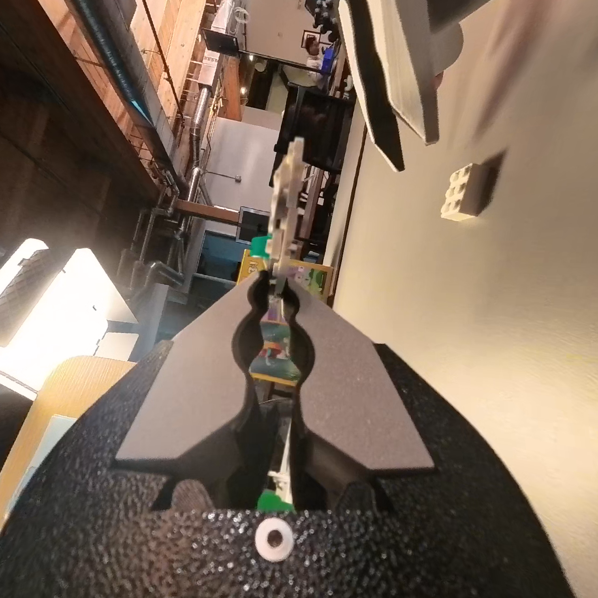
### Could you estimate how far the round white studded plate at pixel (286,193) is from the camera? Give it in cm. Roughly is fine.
11 centimeters.

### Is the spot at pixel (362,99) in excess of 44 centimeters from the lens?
No.

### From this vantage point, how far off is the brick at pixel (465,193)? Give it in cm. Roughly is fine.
17 centimeters.

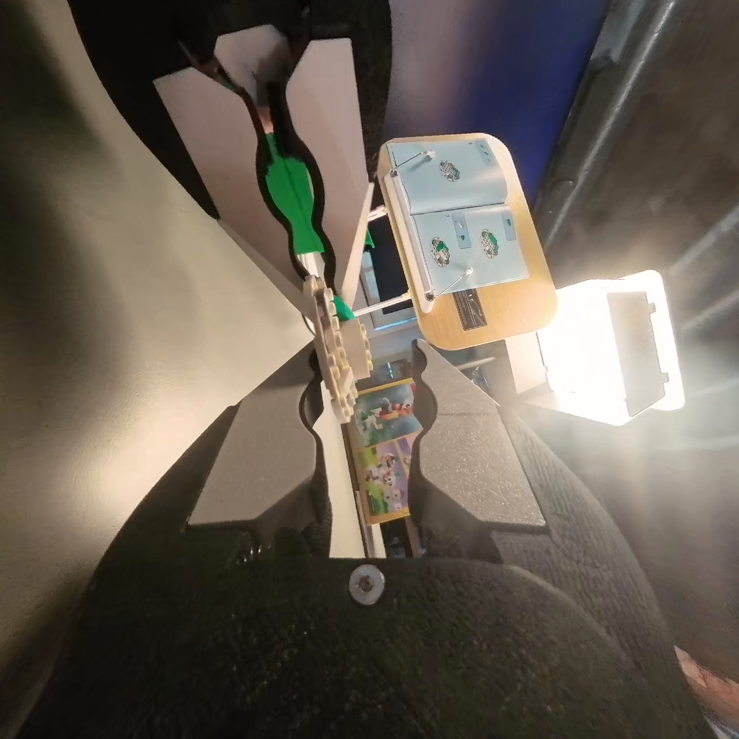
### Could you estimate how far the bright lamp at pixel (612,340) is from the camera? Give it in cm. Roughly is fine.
43 centimeters.

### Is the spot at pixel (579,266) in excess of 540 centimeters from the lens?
No.

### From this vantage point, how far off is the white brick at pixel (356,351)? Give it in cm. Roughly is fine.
13 centimeters.

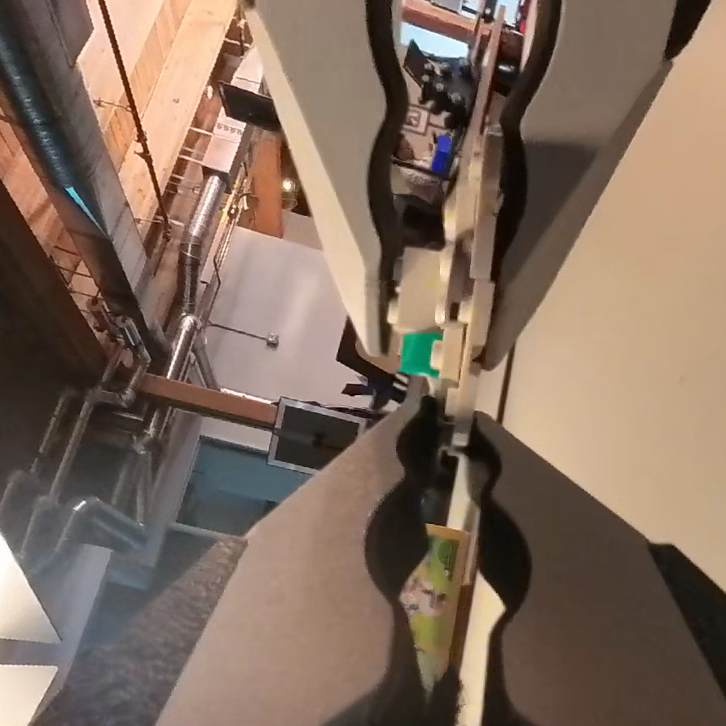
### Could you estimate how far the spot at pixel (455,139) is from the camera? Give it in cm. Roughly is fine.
456 centimeters.

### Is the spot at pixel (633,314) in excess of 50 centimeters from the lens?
No.

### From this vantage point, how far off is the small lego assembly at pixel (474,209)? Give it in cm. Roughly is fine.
11 centimeters.

